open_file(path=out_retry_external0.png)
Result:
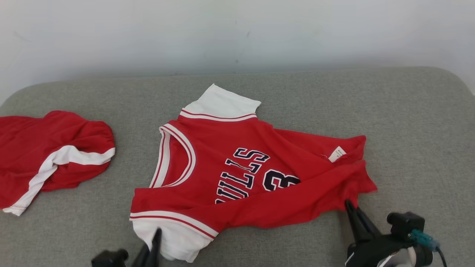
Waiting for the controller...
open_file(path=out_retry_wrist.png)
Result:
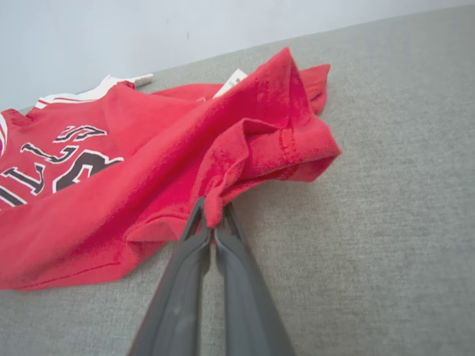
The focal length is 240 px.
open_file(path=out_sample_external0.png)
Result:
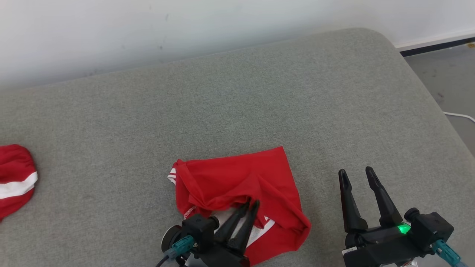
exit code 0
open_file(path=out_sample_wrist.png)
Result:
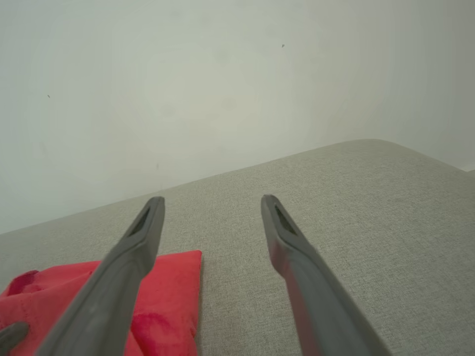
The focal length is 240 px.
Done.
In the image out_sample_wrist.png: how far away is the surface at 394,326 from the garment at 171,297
17.4 cm
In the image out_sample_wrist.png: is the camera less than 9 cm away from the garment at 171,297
no
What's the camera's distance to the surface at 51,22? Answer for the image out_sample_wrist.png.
50.6 cm
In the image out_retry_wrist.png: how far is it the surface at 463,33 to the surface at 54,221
38.6 cm
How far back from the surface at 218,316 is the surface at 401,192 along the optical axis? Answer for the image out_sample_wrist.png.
10.6 cm
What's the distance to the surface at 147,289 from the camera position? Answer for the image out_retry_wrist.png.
12.8 cm
